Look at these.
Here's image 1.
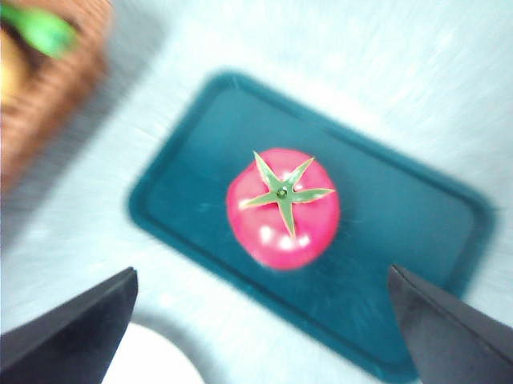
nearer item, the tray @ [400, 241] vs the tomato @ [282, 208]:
the tomato
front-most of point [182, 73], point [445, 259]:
point [445, 259]
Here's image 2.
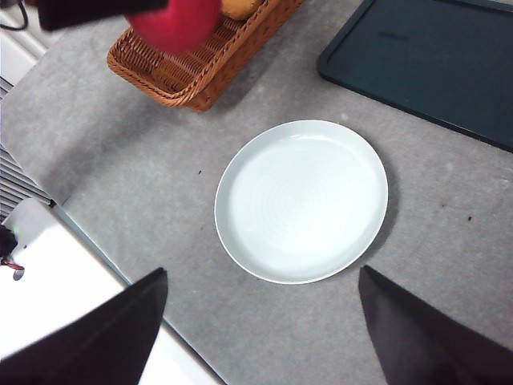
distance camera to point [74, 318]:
429 millimeters
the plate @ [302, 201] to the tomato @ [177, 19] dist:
214 millimeters
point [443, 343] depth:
76 millimeters
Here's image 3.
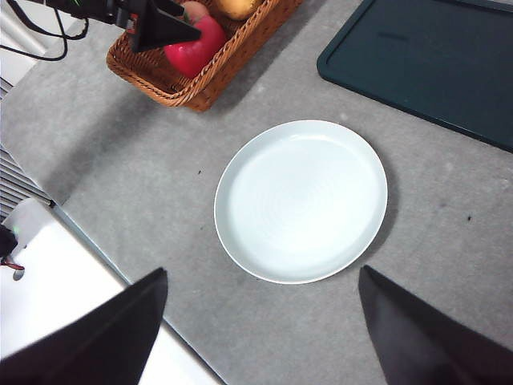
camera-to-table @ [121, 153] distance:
522 millimeters
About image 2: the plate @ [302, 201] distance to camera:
389 millimeters
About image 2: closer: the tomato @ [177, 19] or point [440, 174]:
the tomato @ [177, 19]
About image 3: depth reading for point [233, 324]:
364 millimeters
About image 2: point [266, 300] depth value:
362 millimeters
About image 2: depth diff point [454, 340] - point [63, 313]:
-361 millimeters
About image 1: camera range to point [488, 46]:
320 millimeters
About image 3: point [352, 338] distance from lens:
322 millimeters
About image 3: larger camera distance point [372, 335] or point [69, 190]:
point [69, 190]
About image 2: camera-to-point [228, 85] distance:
504 millimeters
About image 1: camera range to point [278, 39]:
335 millimeters
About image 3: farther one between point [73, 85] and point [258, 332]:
point [73, 85]
